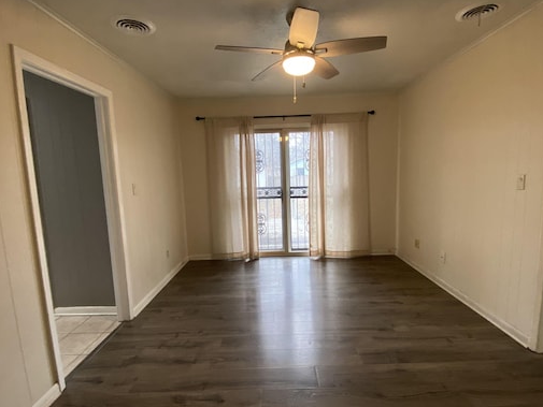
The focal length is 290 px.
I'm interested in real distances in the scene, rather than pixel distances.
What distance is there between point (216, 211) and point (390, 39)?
10.0 feet

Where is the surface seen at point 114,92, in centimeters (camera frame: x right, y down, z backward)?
(-141, -99, -261)

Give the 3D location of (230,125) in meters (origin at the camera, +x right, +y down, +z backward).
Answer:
(-0.60, -1.14, -4.22)

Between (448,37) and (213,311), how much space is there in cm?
322

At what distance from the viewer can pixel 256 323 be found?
2540mm

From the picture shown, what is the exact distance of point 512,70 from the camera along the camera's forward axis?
7.13 ft

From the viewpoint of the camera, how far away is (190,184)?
4386 millimetres

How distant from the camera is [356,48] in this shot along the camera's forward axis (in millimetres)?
1996

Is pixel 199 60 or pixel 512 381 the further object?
pixel 199 60

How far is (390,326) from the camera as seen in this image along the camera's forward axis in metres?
2.42

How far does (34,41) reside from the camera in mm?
1776

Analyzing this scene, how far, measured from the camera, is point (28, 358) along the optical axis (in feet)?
5.29

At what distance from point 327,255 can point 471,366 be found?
2548 mm

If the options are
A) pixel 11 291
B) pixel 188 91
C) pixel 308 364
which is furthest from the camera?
pixel 188 91

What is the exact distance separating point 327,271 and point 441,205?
5.15ft

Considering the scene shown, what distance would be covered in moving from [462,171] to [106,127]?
3.31 metres

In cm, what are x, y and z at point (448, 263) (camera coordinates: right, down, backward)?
(191, 65, -305)

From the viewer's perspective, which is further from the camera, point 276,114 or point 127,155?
point 276,114

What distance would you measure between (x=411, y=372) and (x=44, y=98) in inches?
146

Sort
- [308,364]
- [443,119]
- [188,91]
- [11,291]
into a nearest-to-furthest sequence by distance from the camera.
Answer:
[11,291], [308,364], [443,119], [188,91]

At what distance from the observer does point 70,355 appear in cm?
217

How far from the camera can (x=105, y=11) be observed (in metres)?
1.90

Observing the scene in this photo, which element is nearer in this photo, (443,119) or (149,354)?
(149,354)
